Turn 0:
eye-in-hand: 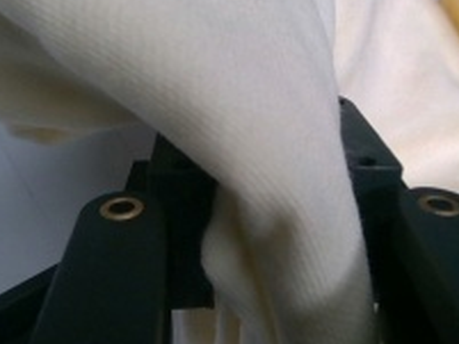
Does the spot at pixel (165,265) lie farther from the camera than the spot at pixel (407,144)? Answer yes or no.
no

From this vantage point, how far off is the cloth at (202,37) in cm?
about 7.2 cm

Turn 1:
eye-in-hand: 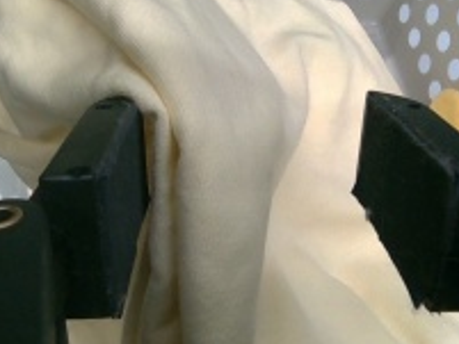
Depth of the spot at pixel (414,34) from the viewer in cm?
about 23.1 cm

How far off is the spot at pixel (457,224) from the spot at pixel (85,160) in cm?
about 6.0 cm

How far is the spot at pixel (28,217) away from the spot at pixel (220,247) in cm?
about 4.0 cm

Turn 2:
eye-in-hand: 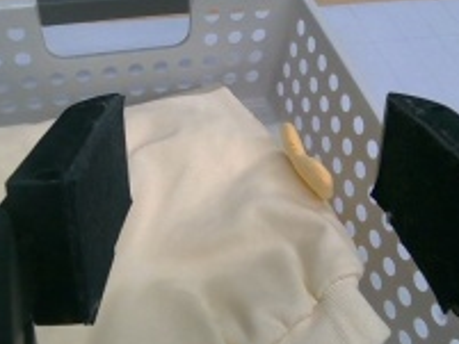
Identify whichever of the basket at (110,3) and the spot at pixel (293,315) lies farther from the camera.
the basket at (110,3)

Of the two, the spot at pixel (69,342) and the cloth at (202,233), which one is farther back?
the cloth at (202,233)

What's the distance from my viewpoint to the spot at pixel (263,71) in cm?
about 31.4 cm

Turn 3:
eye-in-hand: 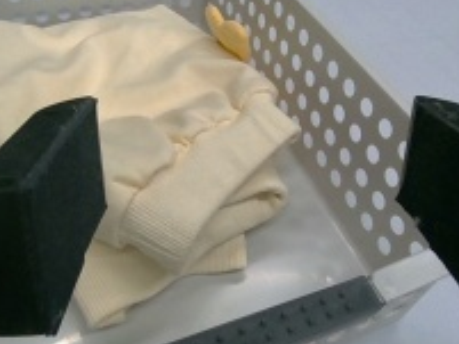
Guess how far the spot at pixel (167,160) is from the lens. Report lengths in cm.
about 20.2 cm

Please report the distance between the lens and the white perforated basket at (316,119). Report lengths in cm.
about 26.7 cm

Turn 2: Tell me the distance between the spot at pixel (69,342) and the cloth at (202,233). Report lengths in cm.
about 7.6 cm

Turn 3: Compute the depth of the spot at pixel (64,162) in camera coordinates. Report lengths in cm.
about 8.7 cm

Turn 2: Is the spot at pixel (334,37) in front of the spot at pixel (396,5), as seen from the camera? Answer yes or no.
yes

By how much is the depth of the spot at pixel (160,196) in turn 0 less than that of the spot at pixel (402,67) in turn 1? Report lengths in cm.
15.4 cm

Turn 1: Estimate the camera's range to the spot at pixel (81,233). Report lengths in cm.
about 7.6 cm

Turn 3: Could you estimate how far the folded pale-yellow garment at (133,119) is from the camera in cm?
about 22.9 cm

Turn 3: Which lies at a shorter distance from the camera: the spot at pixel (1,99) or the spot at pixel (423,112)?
the spot at pixel (423,112)

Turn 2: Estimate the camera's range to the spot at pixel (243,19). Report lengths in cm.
about 28.1 cm

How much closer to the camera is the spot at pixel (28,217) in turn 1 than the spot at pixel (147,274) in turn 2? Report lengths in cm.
14.5 cm

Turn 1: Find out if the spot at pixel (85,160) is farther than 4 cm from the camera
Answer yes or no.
yes

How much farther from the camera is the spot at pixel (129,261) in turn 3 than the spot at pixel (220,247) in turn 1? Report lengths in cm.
10.8 cm

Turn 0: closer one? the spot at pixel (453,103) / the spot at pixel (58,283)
the spot at pixel (58,283)

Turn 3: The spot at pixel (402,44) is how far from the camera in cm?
about 40.5 cm

